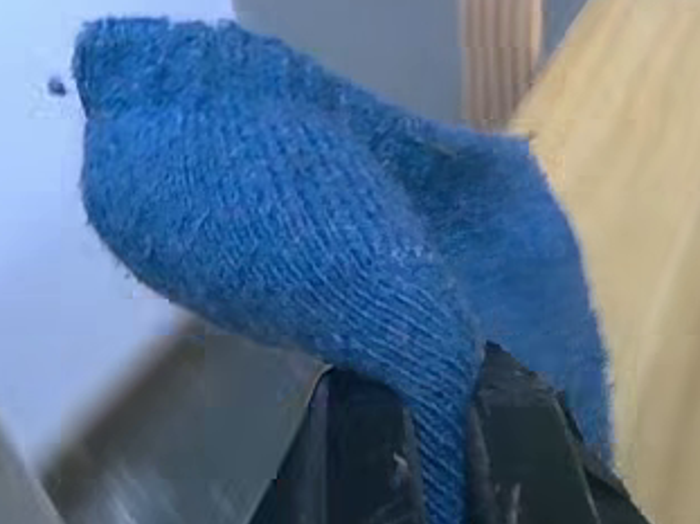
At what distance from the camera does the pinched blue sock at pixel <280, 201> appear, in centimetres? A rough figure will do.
9
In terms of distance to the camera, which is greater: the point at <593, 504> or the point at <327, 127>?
point at <327, 127>
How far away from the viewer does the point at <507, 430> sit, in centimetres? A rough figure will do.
7
